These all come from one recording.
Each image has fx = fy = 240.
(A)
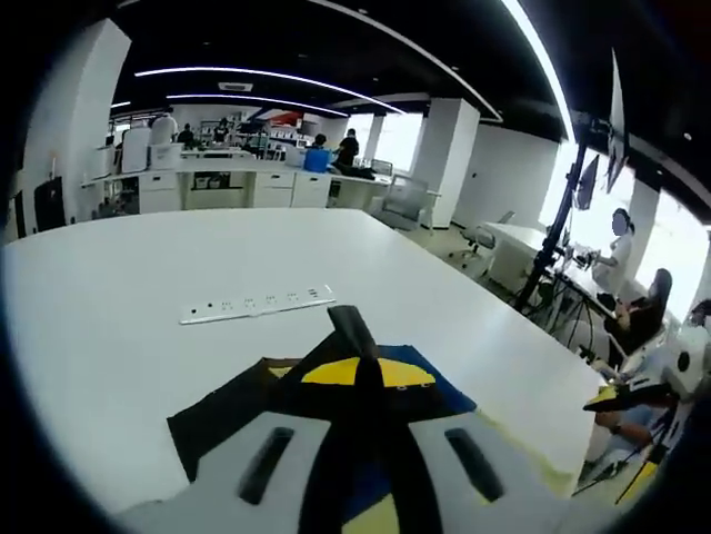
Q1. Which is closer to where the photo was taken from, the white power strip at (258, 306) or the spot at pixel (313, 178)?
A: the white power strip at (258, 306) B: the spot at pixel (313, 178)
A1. A

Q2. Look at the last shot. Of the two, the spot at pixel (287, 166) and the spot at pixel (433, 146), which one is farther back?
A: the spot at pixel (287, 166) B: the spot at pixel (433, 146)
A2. B

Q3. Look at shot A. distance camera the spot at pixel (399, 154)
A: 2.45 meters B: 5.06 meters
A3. B

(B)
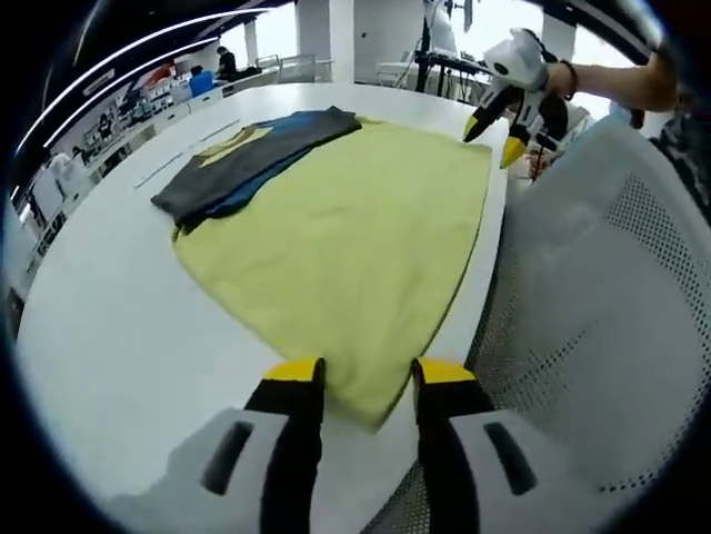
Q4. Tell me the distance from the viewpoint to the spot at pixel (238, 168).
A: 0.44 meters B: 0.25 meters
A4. B

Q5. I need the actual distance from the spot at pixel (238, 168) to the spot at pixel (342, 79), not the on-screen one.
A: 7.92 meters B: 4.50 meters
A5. B

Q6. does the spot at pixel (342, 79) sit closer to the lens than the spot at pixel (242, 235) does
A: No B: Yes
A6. A

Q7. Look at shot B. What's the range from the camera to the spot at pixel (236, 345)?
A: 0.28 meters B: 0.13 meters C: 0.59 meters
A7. B

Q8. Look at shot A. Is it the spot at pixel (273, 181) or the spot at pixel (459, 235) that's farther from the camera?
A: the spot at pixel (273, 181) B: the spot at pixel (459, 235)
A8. B

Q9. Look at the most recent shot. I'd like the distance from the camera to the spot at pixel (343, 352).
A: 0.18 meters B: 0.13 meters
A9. B

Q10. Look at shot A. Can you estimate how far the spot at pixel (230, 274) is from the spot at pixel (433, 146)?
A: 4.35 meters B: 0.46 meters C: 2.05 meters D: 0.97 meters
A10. A

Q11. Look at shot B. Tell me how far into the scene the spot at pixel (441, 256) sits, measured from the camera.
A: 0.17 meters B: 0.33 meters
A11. A

